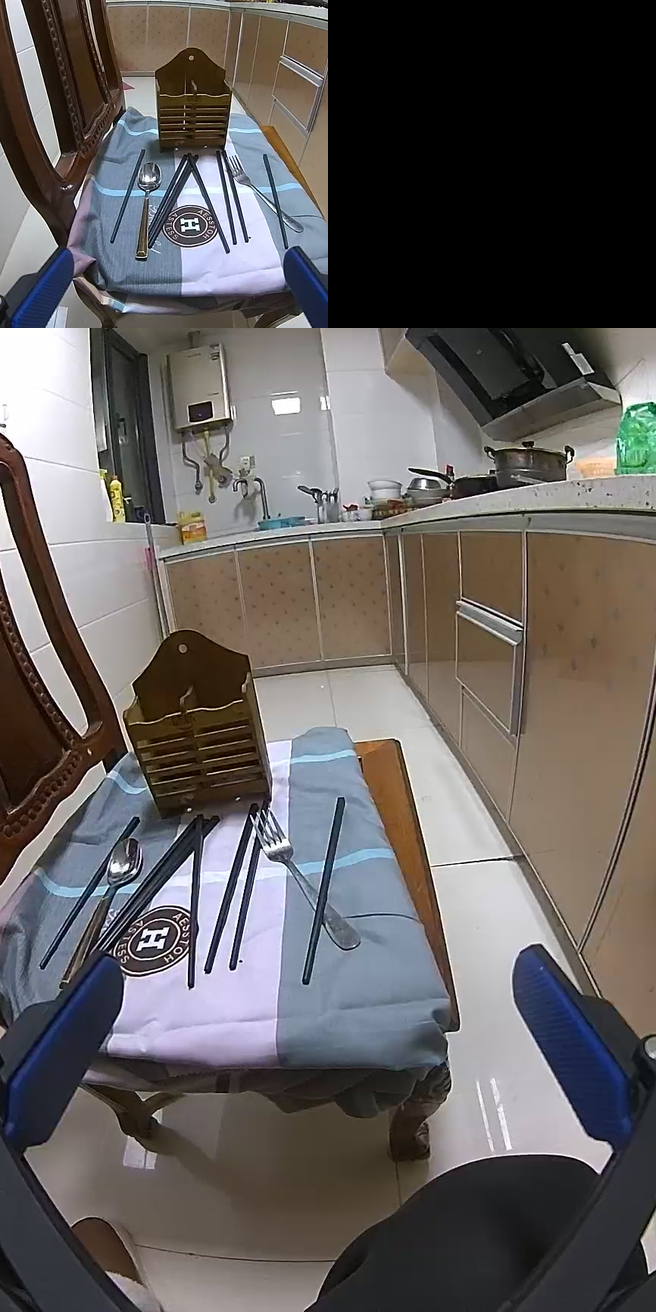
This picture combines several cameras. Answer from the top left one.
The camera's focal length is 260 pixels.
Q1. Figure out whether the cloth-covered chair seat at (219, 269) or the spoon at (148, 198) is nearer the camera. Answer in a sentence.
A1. I'd say the cloth-covered chair seat.

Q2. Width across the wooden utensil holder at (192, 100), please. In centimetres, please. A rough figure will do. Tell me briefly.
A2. About 14 centimetres, judging by the image.

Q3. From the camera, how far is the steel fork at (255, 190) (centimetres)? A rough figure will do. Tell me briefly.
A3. 42 centimetres from the camera.

